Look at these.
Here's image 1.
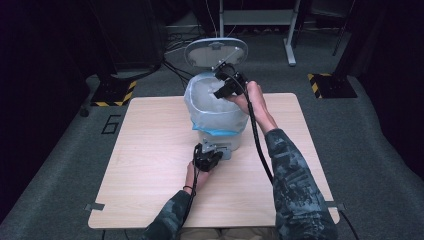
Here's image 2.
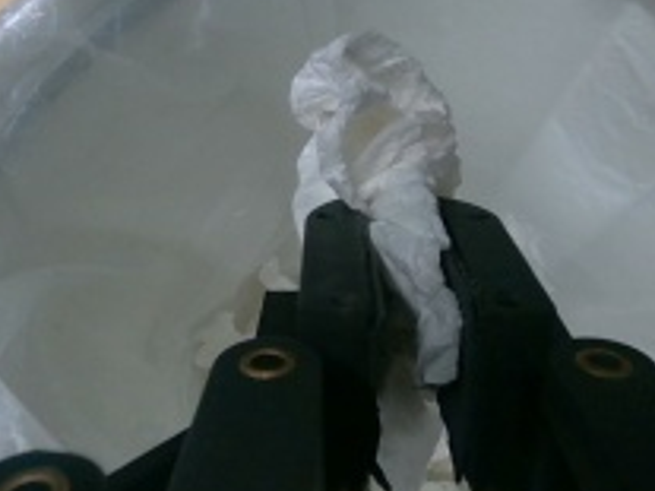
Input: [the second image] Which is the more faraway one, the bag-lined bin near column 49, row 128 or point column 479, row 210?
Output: the bag-lined bin near column 49, row 128
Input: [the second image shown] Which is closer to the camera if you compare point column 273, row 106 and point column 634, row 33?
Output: point column 634, row 33
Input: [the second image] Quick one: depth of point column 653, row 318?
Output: 9.0 inches
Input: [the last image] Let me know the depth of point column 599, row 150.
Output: 8.8 inches
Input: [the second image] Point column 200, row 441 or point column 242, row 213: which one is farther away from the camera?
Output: point column 242, row 213
